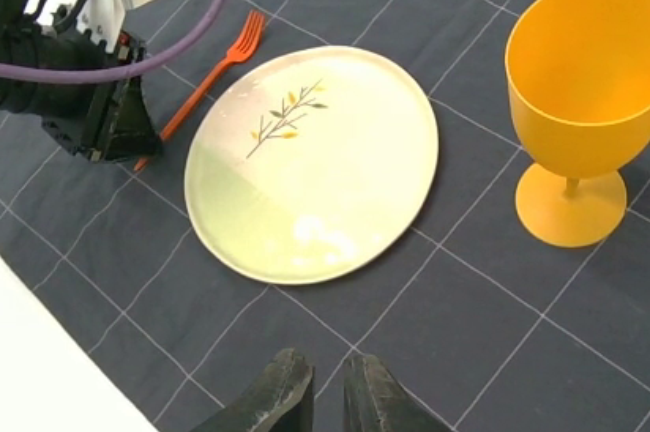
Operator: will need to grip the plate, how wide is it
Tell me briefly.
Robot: The plate is approximately 0.209 m in width.
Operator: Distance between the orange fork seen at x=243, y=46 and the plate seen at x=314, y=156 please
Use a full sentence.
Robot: In the real scene, the orange fork seen at x=243, y=46 and the plate seen at x=314, y=156 are separated by 0.144 m, point to point.
